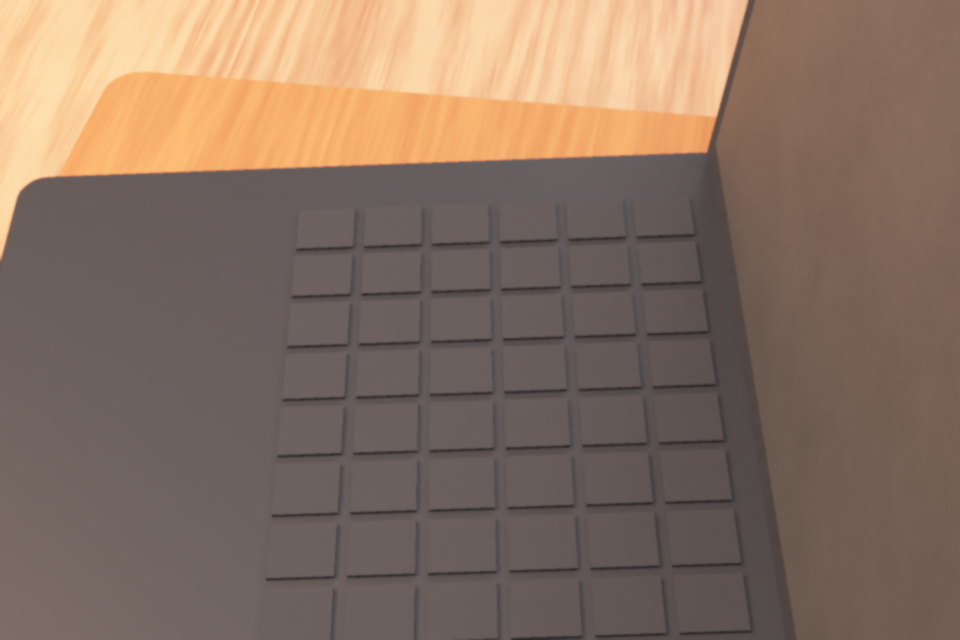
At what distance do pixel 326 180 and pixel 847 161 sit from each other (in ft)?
0.611

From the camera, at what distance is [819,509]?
384 mm

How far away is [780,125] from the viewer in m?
0.443

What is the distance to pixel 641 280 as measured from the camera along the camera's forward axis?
48.7cm

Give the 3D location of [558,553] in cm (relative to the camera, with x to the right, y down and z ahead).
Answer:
(1.8, 5.5, 42.3)

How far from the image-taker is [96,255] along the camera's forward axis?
0.504 meters

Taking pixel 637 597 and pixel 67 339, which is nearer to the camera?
pixel 637 597

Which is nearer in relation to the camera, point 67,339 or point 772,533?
point 772,533

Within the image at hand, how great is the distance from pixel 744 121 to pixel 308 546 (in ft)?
0.538

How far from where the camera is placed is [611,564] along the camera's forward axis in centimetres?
42.0

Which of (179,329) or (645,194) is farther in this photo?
(645,194)

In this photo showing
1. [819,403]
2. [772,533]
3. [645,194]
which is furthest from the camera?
[645,194]

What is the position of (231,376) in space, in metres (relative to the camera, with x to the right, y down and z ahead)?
(-0.065, 0.015, 0.469)

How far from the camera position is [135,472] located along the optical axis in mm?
447

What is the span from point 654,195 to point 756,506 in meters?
0.116

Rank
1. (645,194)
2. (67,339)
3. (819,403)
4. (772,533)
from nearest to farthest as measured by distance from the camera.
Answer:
(819,403) → (772,533) → (67,339) → (645,194)

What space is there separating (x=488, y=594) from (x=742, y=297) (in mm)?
110

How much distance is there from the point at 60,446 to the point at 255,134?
0.143 metres

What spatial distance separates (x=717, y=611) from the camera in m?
0.409

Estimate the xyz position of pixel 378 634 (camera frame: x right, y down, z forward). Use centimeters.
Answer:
(-2.3, 7.1, 40.8)

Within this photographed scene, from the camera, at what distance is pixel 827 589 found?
37.4 cm

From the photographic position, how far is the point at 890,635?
0.333 metres

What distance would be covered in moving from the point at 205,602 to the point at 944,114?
202 millimetres
